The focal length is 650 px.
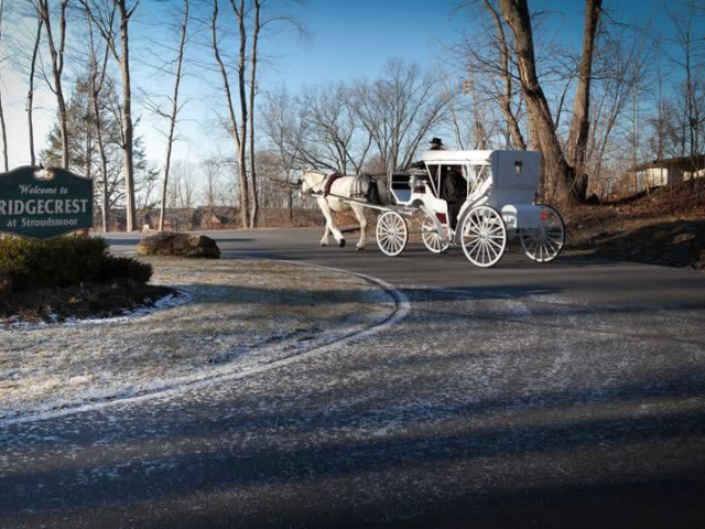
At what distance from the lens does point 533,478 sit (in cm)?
352

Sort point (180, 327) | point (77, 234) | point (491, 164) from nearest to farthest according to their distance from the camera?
point (180, 327) → point (77, 234) → point (491, 164)

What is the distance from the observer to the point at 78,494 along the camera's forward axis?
331 cm

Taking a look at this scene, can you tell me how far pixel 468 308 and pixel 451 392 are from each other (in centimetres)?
376

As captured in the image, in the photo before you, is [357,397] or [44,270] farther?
[44,270]

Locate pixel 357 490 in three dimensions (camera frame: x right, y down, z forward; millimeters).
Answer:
(25, 1174, 3359)

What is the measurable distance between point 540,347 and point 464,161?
7637 millimetres

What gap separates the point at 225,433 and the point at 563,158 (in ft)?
61.1

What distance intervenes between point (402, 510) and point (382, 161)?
43967 millimetres

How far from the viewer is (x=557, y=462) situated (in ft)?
12.3

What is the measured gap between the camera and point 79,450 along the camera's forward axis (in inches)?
154

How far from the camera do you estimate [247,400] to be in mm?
4901

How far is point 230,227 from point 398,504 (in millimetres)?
42280

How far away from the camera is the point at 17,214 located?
8674 millimetres

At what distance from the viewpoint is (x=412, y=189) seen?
15.0 metres

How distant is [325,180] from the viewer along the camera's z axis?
17.3 metres

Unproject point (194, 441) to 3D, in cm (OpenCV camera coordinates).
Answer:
(-100, 112, 406)

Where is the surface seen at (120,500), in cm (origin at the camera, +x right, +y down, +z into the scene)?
(-117, 119, 324)

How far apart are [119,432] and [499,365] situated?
10.9ft

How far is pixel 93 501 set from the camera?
127 inches

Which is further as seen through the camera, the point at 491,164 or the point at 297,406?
the point at 491,164

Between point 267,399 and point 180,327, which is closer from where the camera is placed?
point 267,399

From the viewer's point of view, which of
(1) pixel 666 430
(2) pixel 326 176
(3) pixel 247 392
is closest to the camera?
(1) pixel 666 430
